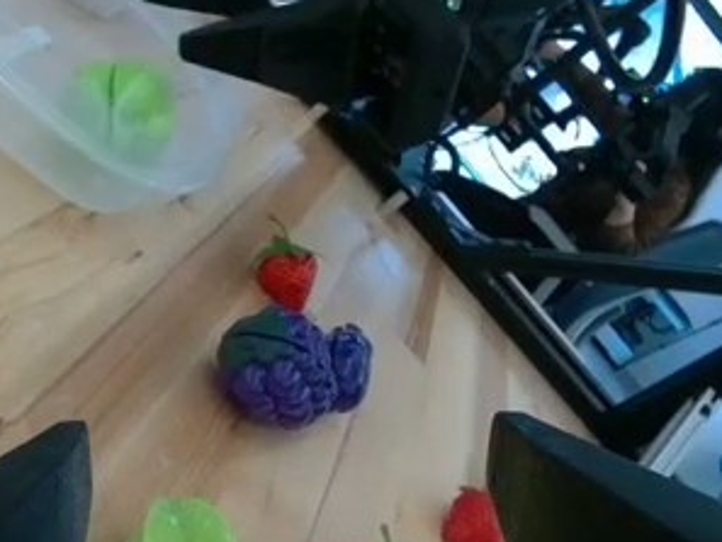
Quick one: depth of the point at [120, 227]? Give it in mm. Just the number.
353

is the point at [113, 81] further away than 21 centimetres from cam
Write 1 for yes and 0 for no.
1

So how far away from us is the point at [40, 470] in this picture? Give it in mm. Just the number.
80

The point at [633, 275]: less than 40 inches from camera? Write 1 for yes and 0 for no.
1

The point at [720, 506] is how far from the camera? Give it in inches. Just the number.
3

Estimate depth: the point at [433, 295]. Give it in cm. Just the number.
69

